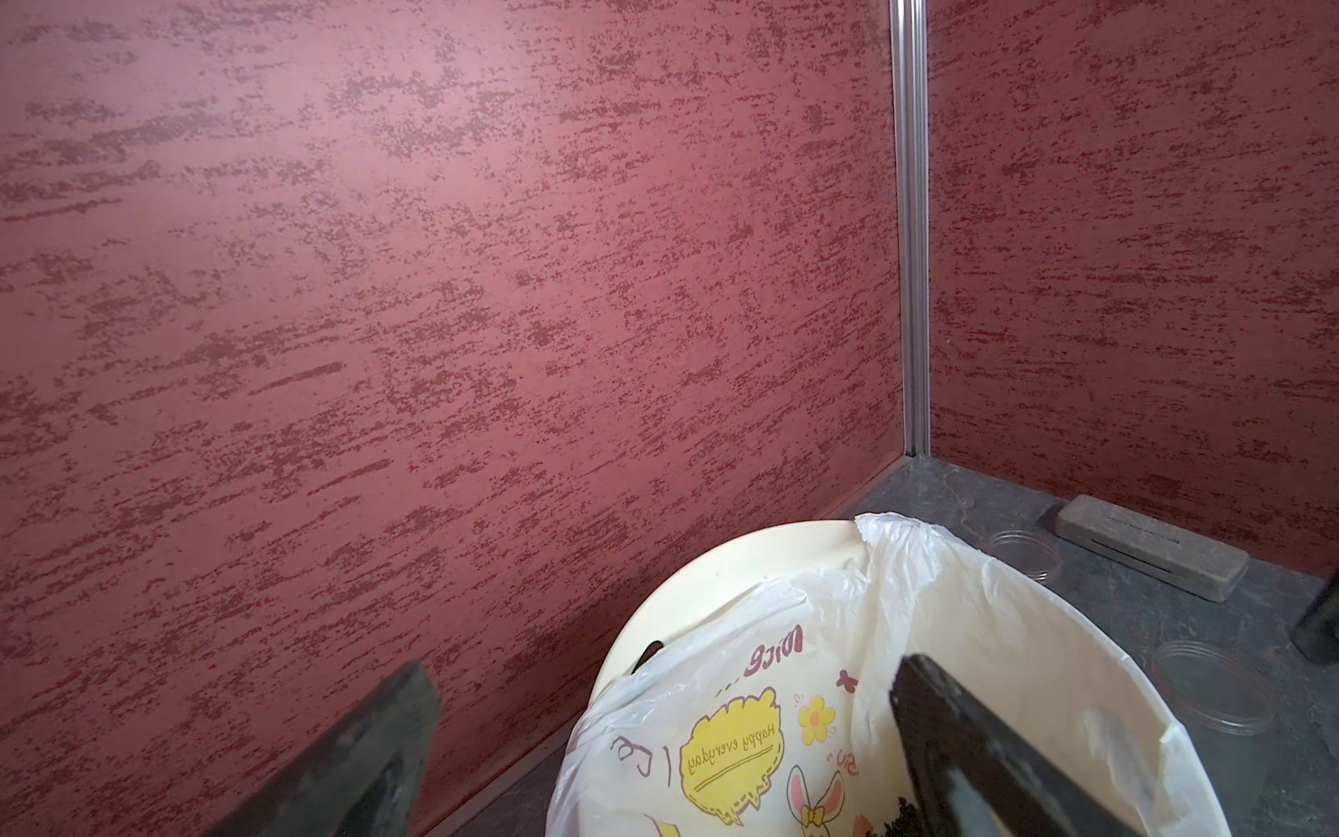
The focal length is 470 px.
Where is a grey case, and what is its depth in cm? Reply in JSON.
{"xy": [1151, 547], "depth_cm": 56.7}
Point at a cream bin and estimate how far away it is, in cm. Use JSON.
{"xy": [725, 573], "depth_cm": 34.2}
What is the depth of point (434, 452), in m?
0.441
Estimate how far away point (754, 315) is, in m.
0.631
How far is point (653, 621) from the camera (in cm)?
31.5
